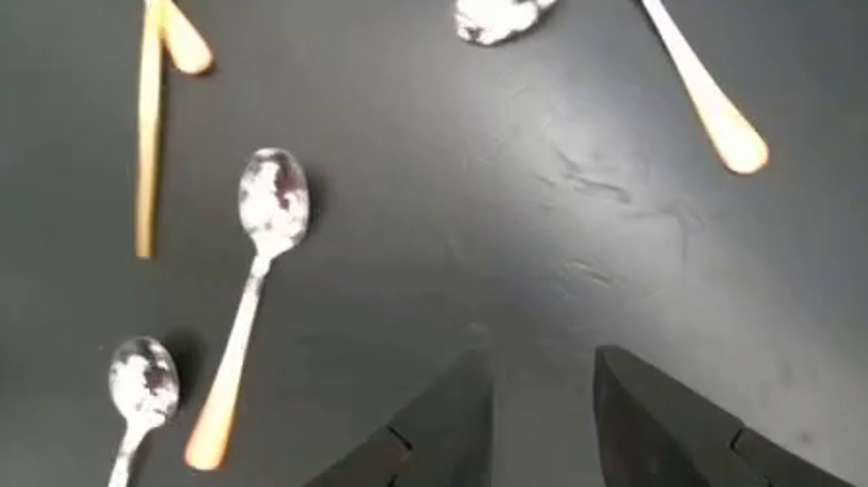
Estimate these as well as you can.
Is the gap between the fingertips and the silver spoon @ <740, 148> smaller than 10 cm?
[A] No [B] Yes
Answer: [A]
